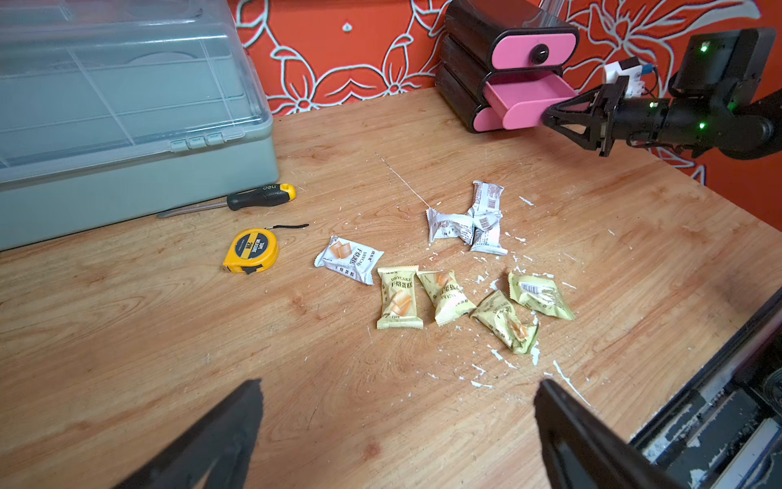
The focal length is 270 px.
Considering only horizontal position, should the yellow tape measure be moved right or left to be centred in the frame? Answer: right
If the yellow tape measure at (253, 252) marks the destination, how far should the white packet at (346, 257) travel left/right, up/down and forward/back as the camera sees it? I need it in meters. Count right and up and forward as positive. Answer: [-0.12, 0.01, -0.01]
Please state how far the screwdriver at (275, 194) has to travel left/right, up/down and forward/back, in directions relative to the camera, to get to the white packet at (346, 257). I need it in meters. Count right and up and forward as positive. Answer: [0.12, -0.09, -0.05]
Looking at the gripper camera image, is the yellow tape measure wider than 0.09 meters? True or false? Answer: False
